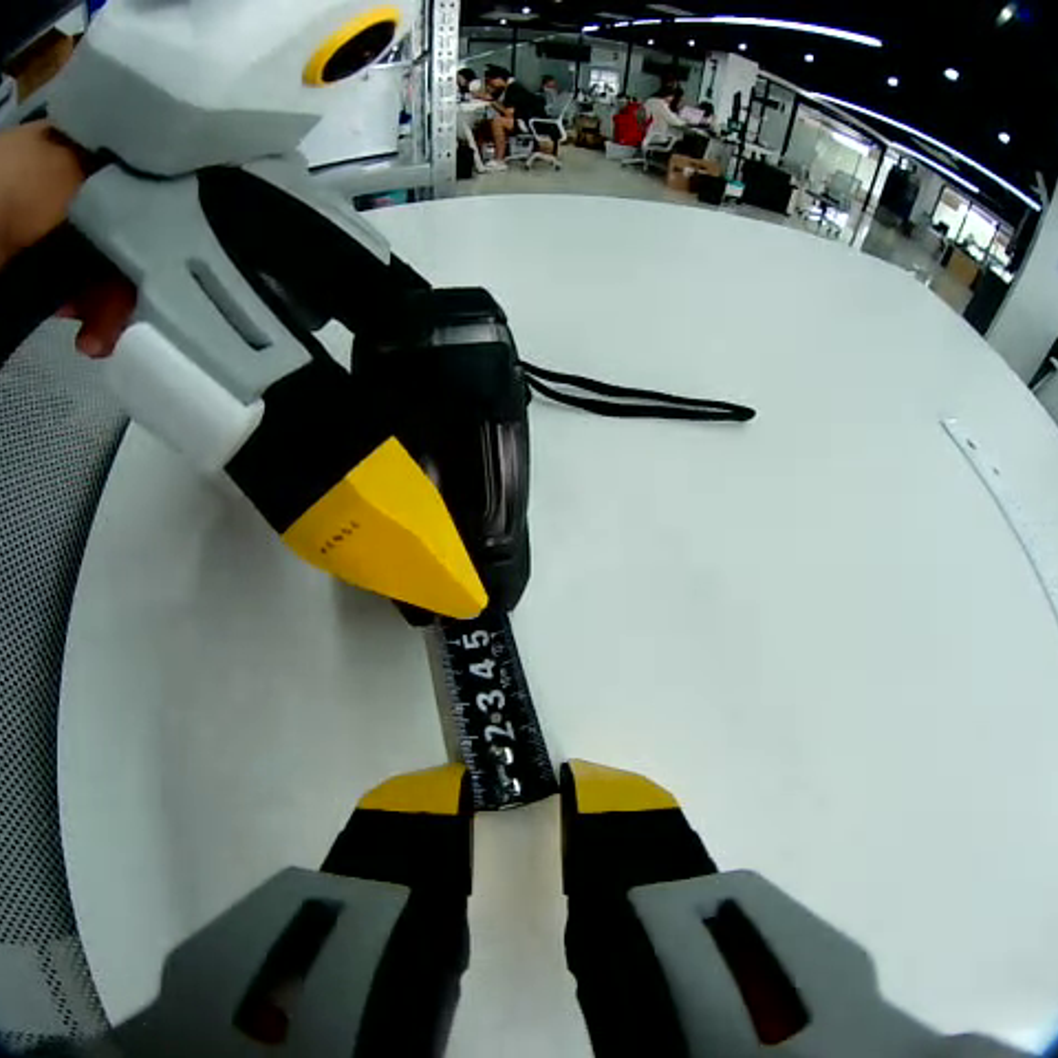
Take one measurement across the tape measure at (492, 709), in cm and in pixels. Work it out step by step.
Actual size ~ 2.4 cm
Edge pixels: (447, 723), (529, 698)
Size in pixels = sqrt((529 - 447)**2 + (723 - 698)**2) = 86 px
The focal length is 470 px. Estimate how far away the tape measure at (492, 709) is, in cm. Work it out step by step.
Distance from the camera = focal length * actual size / size in pixels = 470 * 2.4 / 86 = 13.1 cm
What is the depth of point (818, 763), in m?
0.123
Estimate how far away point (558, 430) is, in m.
0.200
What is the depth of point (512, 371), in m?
0.105
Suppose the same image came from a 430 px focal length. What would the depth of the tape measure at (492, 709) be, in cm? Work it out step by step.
Distance from the camera = focal length * actual size / size in pixels = 430 * 2.4 / 86 = 12.0 cm
